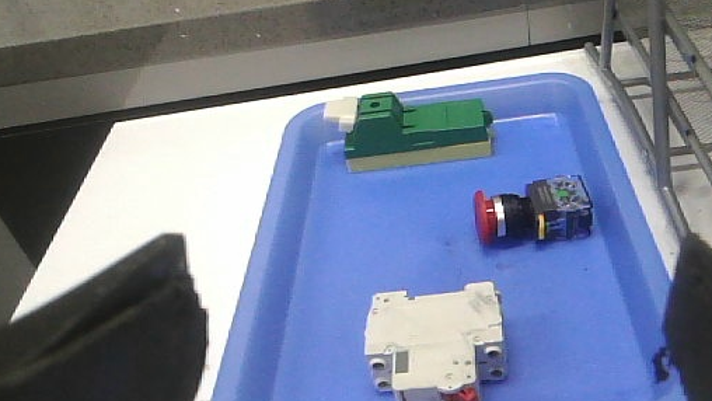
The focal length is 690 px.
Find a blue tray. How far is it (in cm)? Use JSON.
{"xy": [344, 236], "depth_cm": 50.0}
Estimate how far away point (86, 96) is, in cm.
67.0
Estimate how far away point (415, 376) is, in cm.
35.5
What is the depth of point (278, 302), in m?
0.443
